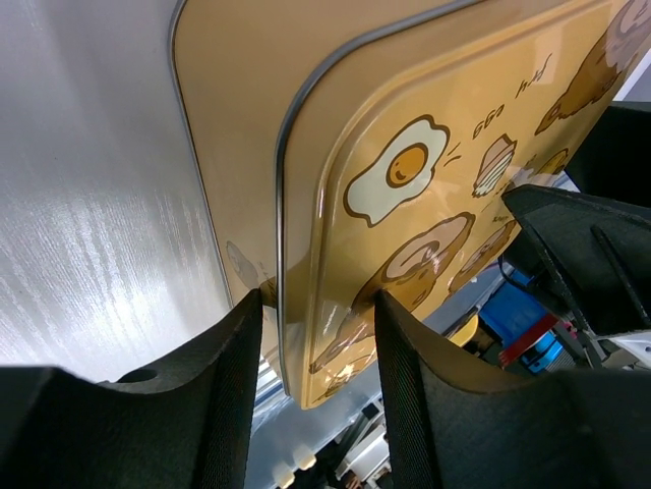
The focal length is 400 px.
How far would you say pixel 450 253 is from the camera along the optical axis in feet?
0.530

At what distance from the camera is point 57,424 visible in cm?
3.4

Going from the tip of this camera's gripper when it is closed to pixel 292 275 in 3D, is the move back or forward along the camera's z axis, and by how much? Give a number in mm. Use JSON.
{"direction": "back", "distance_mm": 50}

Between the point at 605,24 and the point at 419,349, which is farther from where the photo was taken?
the point at 605,24

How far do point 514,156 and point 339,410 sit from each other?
0.574 meters

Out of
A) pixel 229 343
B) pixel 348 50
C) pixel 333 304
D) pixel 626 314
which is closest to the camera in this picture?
pixel 348 50

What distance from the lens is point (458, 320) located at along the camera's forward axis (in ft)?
2.828

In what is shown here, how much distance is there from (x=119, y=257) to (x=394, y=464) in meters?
0.102

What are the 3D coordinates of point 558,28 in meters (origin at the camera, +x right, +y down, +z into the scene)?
(0.053, -0.050, 0.090)

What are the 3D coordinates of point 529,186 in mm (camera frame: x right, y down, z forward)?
(82, -24, 161)

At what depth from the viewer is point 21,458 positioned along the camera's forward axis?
0.100ft

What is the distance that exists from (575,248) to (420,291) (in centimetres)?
6.8

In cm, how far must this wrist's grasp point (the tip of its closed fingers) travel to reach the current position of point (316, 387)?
4.2

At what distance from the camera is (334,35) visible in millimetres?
68

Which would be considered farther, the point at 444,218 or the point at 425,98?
the point at 444,218

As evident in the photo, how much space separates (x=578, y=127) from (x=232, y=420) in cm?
17.6

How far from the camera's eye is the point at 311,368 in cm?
14.2

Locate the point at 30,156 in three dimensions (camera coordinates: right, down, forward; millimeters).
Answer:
(-68, -21, 90)

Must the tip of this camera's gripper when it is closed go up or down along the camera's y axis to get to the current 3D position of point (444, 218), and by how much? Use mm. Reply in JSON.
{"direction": "up", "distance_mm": 27}

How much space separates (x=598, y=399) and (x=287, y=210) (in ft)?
0.209

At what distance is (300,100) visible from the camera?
6.8 centimetres

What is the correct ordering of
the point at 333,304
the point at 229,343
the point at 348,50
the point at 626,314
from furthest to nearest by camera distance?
1. the point at 626,314
2. the point at 333,304
3. the point at 229,343
4. the point at 348,50

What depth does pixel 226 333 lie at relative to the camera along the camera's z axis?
97mm

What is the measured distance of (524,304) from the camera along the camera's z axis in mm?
953

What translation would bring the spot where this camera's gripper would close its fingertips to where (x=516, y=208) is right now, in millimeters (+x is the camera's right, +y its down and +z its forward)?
(83, -34, 18)
